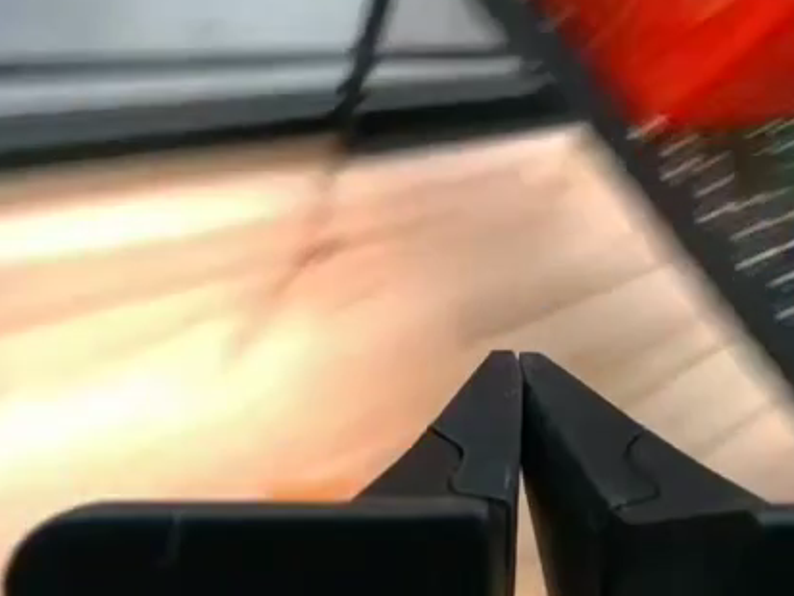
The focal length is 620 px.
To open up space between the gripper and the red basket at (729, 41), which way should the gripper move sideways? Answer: left
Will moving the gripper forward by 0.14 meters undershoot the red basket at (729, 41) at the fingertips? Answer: No.
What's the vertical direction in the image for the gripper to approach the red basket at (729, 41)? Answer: up
